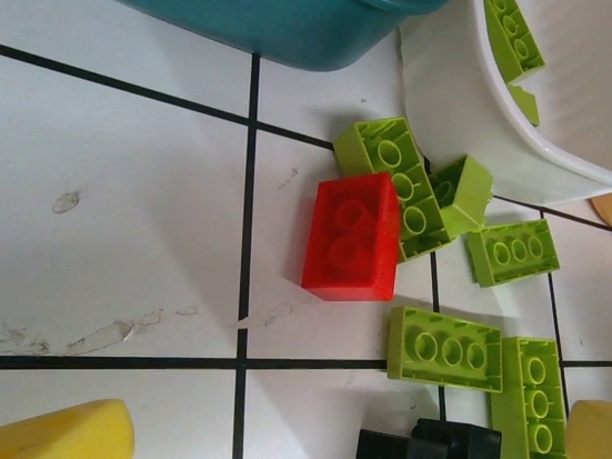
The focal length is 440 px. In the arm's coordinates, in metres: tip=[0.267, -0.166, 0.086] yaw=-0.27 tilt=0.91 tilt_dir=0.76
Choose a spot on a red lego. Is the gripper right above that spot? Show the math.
Red lego: pixel (354, 239)
Spot straight below the gripper: (226, 408)
Offset right in the picture ≈ 0.037 m
Offset up in the picture ≈ 0.063 m
Picture right, in the arm's axes = (cos(yaw), sin(yaw)) = (cos(-0.27), sin(-0.27)) = (0.964, -0.267)
Picture up, in the arm's axes = (-sin(yaw), cos(yaw)) = (0.267, 0.964)
Move = offset right · picture right + offset up · picture up = 0.037 · (0.964, -0.267) + 0.063 · (0.267, 0.964) = (0.052, 0.051) m
New position = tip + move = (0.267, -0.166) + (0.052, 0.051) = (0.319, -0.115) m
Distance to move = √(0.052² + 0.051²) = 0.073 m
Lined up (within 0.02 m)? 0.073 ≥ 0.02, so no
